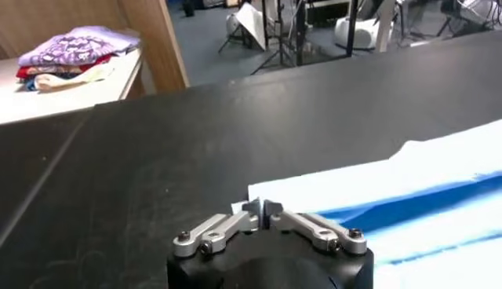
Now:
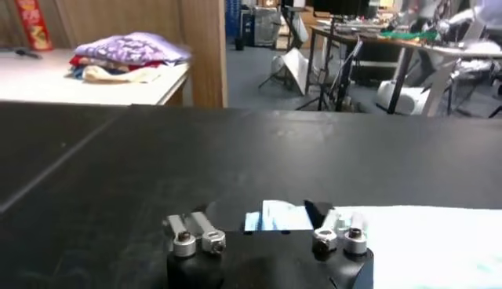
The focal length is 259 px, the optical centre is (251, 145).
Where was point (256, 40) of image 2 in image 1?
[205, 1]
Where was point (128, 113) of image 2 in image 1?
[94, 114]
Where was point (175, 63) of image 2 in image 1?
[125, 51]
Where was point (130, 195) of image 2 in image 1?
[119, 186]
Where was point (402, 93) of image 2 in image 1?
[357, 29]
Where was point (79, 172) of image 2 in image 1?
[68, 178]
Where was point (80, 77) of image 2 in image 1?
[33, 88]
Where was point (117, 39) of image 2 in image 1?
[58, 40]
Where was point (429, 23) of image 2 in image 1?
out of view
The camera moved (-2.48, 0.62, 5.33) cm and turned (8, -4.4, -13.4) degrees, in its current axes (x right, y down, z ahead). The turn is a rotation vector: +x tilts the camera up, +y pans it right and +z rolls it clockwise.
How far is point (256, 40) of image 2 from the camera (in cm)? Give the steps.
Match in image 1: (205, 1)
Lens distortion: small
Without the rotation = (205, 1) rotated by (-8, 4.4, 13.4) degrees = (255, 42)
Shift in y = 42 - 40 = 2 px, too small to triangulate
Depth ~ 596.7 cm
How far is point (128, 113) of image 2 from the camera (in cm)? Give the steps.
Match in image 1: (94, 114)
Lens distortion: small
Without the rotation = (94, 114) rotated by (-8, 4.4, 13.4) degrees = (129, 119)
Shift in y = 119 - 113 = 6 px, too small to triangulate
Depth ~ 47.7 cm
